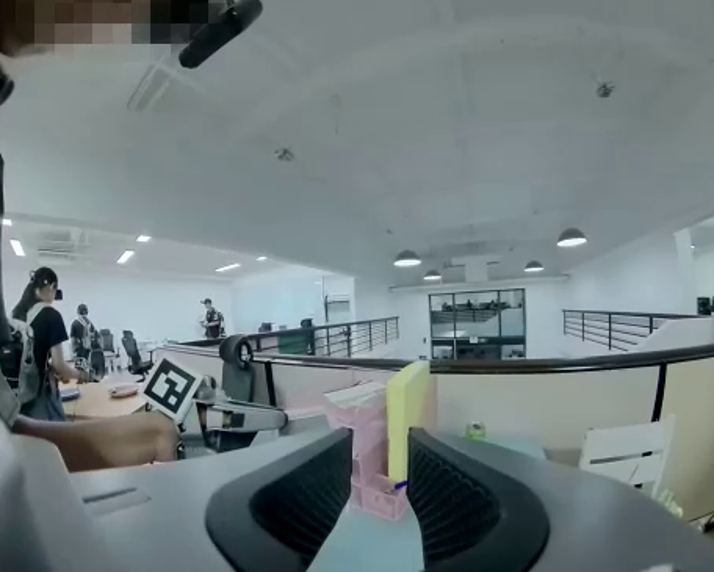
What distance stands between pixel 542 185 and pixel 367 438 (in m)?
4.860

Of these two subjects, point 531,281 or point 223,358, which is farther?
point 531,281

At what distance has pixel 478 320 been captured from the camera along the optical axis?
619.4 centimetres

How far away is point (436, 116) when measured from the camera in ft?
8.028

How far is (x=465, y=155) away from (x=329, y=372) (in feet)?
11.370

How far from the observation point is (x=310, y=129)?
2577 mm

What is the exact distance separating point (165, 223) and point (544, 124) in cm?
485.4

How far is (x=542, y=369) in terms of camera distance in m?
0.672

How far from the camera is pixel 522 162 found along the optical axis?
2964mm

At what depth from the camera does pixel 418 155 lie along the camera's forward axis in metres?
3.099

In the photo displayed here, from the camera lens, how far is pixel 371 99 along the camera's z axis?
2.260 m

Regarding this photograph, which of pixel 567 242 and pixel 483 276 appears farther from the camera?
pixel 483 276

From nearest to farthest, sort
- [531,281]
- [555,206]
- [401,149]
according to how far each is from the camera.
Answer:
[401,149] → [555,206] → [531,281]

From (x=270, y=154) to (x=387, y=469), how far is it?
3370 millimetres

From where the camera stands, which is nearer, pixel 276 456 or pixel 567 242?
pixel 276 456

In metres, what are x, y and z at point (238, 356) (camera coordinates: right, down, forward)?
(-0.590, 0.336, 1.081)

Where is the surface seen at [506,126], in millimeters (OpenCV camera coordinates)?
(1829, -2092, 2405)

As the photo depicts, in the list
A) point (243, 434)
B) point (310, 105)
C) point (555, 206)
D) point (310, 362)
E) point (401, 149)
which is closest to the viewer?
point (243, 434)

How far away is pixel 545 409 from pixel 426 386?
0.516m

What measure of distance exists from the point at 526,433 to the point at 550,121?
3562 millimetres

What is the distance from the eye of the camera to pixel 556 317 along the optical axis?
5273 millimetres

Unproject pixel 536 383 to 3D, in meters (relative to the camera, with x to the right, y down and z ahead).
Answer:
(0.645, 0.340, 0.667)

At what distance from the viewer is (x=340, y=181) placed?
352.7 centimetres
